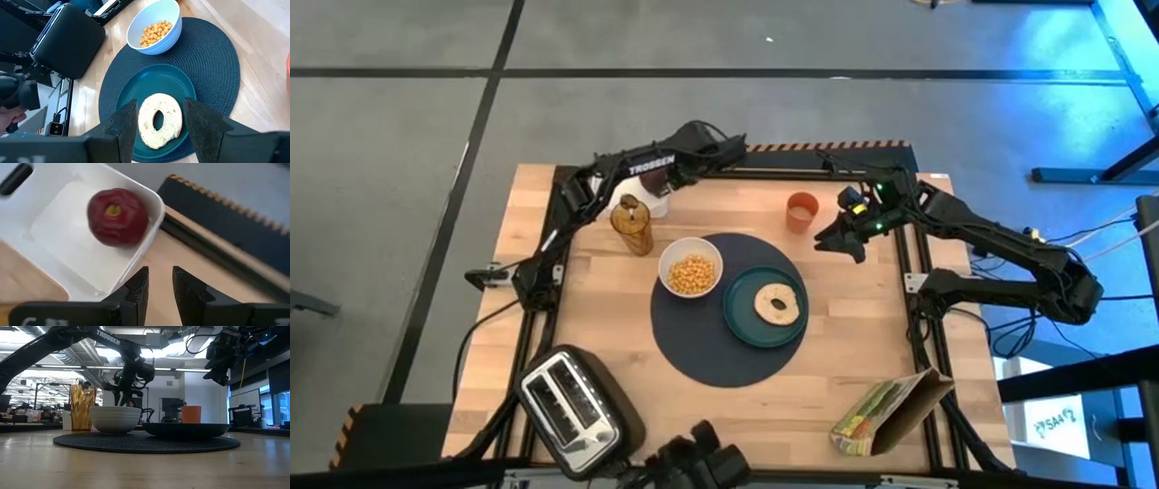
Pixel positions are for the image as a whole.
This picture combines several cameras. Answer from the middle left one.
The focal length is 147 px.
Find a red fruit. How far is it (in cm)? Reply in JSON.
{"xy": [118, 217], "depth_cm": 15.0}
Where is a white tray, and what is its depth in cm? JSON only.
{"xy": [68, 249], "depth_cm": 22.9}
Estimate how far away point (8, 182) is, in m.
0.187
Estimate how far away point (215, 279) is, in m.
0.209
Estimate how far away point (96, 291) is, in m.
0.213
